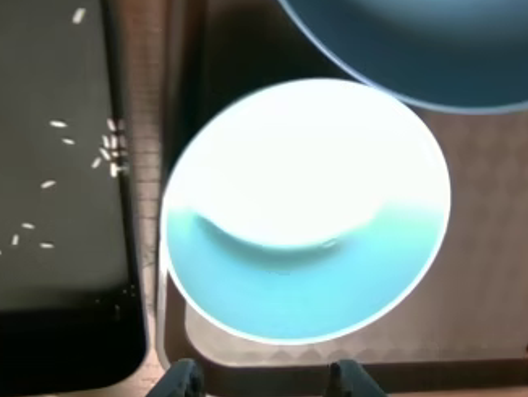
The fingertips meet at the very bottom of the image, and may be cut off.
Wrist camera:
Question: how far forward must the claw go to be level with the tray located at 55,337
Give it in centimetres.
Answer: 13.4 cm

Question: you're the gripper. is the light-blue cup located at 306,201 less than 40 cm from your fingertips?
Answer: Yes

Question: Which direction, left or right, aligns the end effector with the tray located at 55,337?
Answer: Left

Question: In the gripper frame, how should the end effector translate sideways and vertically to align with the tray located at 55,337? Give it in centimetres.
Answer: Left 10.5 cm and down 10.6 cm

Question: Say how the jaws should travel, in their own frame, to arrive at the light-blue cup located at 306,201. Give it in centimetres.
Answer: Right 2.1 cm, down 4.3 cm and forward 16.2 cm

